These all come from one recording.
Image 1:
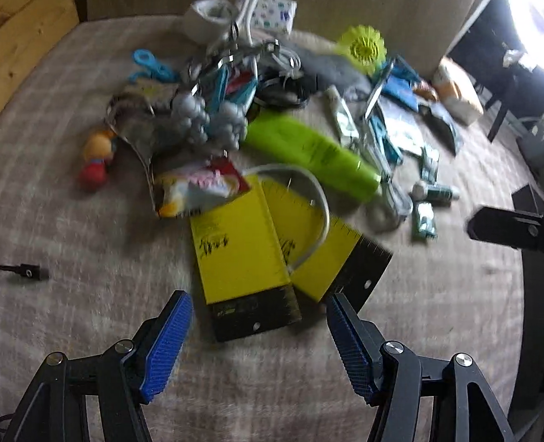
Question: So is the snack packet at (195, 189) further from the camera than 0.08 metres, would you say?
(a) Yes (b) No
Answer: a

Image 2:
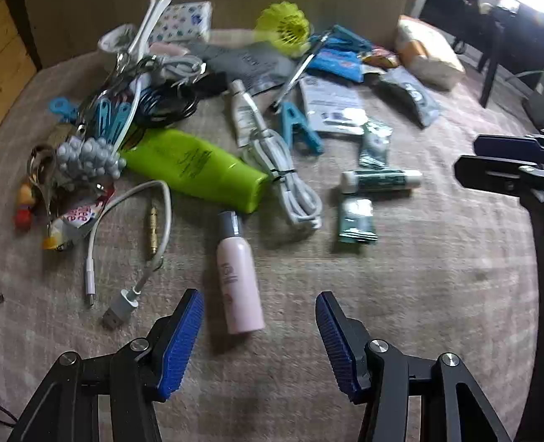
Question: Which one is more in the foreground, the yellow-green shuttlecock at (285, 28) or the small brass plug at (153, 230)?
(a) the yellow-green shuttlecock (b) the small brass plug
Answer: b

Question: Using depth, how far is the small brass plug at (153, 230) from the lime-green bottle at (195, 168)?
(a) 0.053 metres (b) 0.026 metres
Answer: a

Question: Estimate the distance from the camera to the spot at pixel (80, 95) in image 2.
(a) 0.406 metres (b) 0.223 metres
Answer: b

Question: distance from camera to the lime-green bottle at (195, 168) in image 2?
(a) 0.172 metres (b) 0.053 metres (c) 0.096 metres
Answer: a

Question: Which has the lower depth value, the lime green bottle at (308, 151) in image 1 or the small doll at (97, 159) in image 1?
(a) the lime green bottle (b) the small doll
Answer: b

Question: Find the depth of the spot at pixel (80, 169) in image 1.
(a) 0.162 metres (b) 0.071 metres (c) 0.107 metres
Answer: a

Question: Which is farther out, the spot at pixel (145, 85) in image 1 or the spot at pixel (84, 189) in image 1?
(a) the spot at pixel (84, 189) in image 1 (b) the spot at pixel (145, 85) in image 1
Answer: b

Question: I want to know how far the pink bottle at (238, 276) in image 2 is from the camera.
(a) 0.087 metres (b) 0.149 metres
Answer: b

